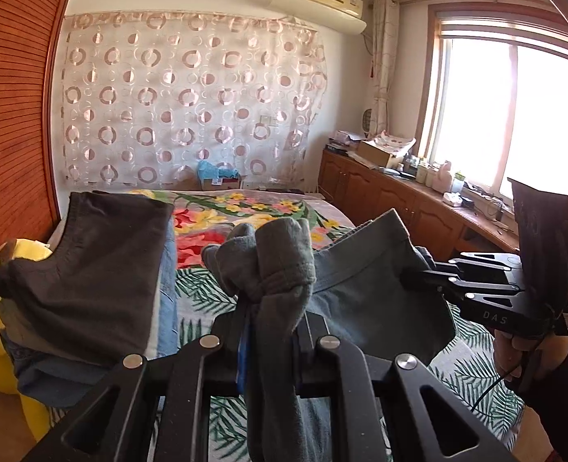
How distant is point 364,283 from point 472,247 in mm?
1325

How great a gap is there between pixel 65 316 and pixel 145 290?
7.0 cm

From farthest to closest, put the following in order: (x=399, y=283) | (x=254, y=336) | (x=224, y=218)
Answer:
(x=224, y=218) → (x=399, y=283) → (x=254, y=336)

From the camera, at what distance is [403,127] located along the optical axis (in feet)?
5.792

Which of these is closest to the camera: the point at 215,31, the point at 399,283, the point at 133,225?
the point at 399,283

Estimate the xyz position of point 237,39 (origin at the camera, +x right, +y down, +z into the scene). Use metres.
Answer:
(-0.317, -1.403, 1.442)

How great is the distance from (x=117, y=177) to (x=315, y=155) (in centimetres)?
163.0

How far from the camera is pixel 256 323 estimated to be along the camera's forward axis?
0.305 feet

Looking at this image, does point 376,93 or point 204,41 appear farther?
point 376,93

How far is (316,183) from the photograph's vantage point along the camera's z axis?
224.7 cm

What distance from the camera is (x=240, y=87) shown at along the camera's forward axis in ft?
5.384

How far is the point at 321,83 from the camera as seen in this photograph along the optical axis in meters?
1.829

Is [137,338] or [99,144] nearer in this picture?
[137,338]

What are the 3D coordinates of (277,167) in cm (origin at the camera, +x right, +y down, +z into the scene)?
(-5.3, -51.8, 202.9)

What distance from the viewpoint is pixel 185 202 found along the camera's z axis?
3.753 ft

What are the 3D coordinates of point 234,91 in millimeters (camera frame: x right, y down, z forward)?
(-354, -1030, 1641)

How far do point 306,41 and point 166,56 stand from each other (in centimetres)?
108.1

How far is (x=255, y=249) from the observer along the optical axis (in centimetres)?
10.5

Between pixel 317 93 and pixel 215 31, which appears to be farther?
pixel 317 93

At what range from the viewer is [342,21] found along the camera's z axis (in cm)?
144.9

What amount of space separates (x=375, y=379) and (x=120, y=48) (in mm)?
2044

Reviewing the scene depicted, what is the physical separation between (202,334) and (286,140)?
189.5 centimetres

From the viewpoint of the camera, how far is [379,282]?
0.165 metres
